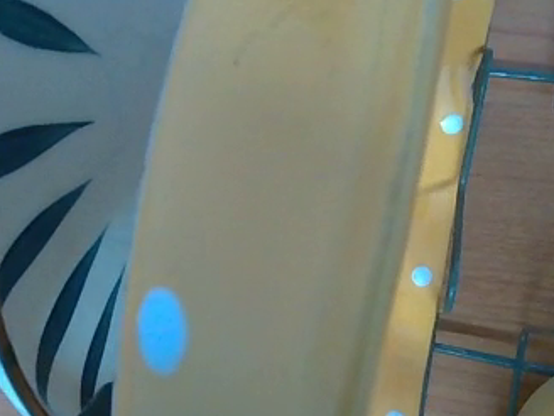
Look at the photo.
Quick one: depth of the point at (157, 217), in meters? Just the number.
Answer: 0.063
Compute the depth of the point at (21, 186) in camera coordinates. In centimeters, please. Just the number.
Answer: 10.8
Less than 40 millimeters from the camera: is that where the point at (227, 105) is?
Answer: no
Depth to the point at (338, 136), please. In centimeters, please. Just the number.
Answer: 5.9
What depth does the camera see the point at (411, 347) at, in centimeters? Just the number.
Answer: 19.5
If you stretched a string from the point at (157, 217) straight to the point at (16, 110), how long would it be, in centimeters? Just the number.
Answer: 5.3
